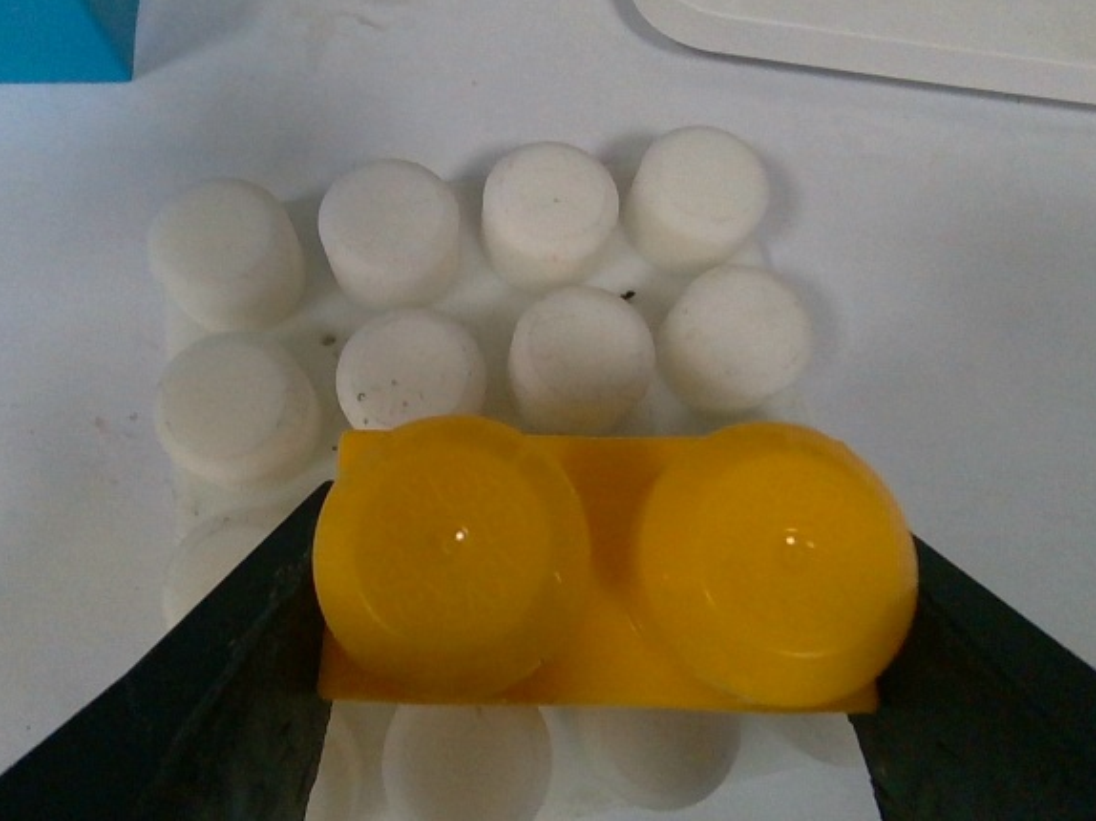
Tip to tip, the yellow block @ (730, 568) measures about 0.057 metres.
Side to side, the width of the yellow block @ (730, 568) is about 0.028 metres.
